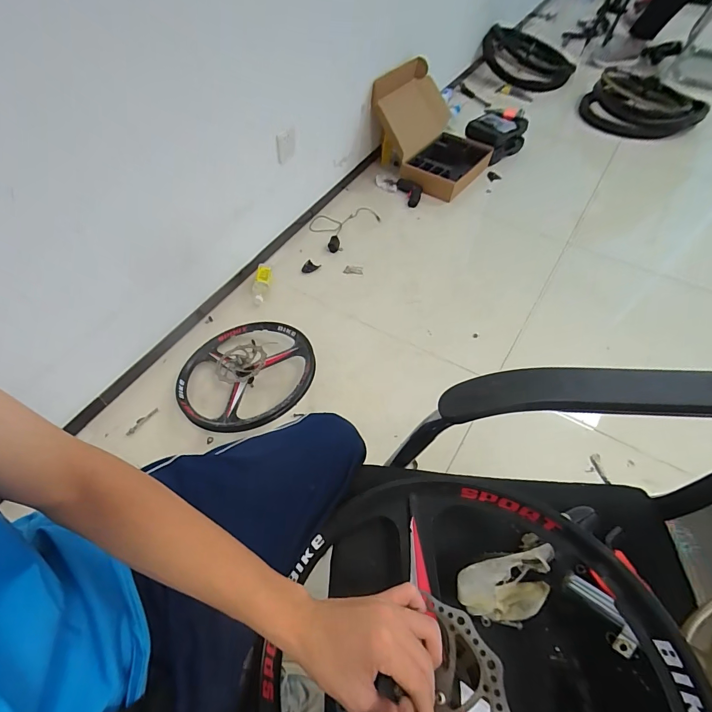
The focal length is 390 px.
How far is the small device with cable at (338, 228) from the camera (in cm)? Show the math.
Endpoints: (326, 249), (377, 213)
True size ≈ 26.3 cm
Apparent size = √((377 - 326)² + (249 - 213)²) = 62 px
Depth = focal length × true size / apparent size = 390 × 26.3 / 62 = 165.4 cm
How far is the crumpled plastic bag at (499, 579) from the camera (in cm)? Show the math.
Endpoints: (457, 586), (550, 586)
True size ≈ 10.4 cm
Apparent size = 550 - 457 = 93 px
Depth = focal length × true size / apparent size = 390 × 10.4 / 93 = 43.6 cm
